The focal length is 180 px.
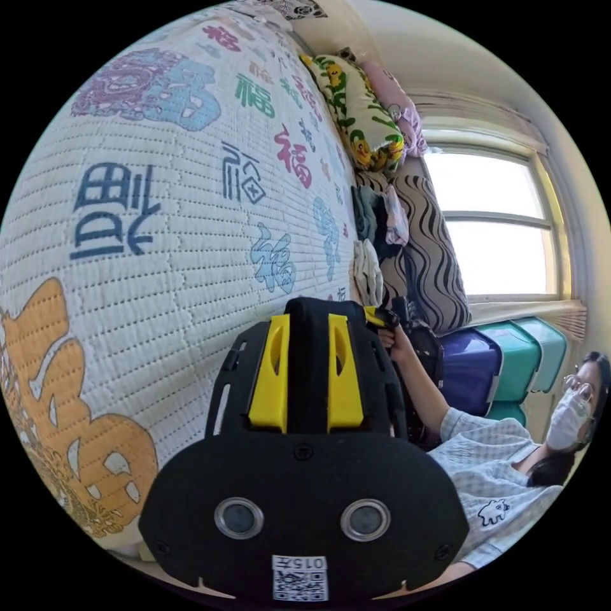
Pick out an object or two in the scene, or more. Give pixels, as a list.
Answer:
- window (502, 223)

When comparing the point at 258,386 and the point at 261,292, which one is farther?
the point at 261,292

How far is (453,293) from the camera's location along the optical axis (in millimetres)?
843

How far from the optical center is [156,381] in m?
0.087

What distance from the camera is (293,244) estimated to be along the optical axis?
0.237 metres

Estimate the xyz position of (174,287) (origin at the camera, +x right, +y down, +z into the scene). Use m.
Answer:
(-0.092, -0.017, 0.103)

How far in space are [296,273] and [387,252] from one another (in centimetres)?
79.0

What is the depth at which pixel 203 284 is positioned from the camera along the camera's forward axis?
124 mm

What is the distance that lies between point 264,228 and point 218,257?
7.3 cm

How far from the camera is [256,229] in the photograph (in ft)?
0.567

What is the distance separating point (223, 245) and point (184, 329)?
0.077 m

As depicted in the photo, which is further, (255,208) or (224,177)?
(255,208)

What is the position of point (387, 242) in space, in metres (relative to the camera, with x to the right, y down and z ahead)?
(0.376, -0.321, 0.750)

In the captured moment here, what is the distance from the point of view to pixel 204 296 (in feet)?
0.411

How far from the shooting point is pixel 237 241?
0.152 m

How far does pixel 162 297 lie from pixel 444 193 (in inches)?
74.92

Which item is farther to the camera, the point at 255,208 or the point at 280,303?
the point at 280,303

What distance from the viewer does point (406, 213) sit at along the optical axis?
88.0cm
